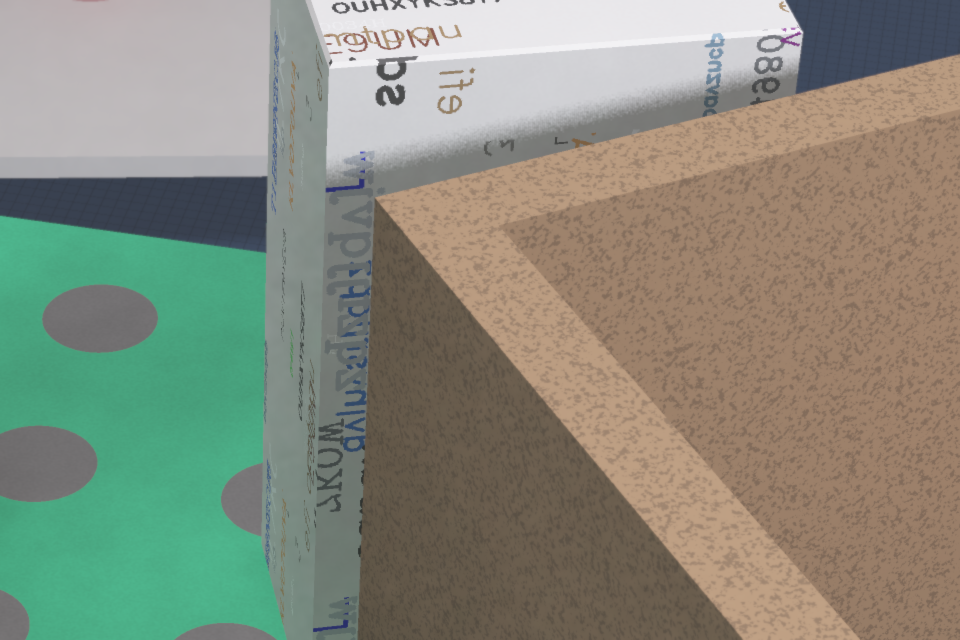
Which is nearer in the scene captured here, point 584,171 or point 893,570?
point 584,171

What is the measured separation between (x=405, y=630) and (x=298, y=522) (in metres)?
0.19

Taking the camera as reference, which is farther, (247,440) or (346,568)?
(247,440)

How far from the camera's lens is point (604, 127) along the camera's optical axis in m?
0.65

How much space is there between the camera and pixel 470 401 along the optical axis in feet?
1.56

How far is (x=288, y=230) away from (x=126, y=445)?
12.3 centimetres

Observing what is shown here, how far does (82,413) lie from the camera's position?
802mm

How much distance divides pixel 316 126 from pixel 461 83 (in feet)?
0.10

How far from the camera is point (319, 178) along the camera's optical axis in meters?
0.65

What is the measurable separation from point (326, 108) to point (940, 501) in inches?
5.49

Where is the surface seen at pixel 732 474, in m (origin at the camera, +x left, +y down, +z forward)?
(-0.039, 0.024, 0.539)

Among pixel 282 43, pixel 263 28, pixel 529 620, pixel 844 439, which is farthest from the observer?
pixel 263 28

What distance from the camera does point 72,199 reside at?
2.26m

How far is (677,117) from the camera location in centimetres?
64.7

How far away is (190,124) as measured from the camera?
5.886 feet

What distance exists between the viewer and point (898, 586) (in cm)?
57.4

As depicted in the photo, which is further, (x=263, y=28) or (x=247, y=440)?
(x=263, y=28)

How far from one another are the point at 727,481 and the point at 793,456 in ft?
0.04

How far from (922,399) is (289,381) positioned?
18.9 cm

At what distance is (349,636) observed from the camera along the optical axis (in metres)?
0.71

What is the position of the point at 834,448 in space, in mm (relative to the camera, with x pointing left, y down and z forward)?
(-56, 20, 547)

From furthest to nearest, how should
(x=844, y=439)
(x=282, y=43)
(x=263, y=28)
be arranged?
(x=263, y=28)
(x=282, y=43)
(x=844, y=439)

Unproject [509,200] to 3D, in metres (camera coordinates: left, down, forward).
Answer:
(-0.004, -0.017, 0.491)
